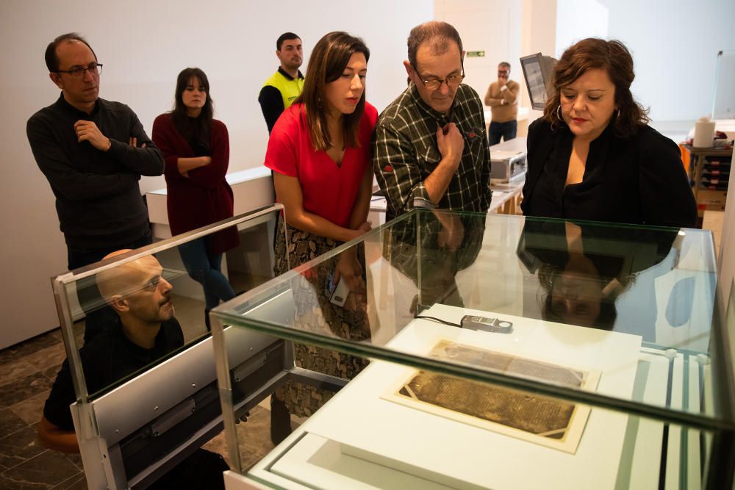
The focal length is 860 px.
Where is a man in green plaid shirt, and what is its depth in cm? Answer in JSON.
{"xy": [433, 131], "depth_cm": 302.7}
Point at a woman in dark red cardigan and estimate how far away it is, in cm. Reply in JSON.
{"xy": [197, 181], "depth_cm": 462.3}
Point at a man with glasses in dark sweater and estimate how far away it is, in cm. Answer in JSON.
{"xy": [92, 162], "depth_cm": 380.9}
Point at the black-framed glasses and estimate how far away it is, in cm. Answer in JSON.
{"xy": [439, 81], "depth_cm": 287.2}
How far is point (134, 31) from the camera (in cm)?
534.2
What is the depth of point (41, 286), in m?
5.016
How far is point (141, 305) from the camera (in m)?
2.350
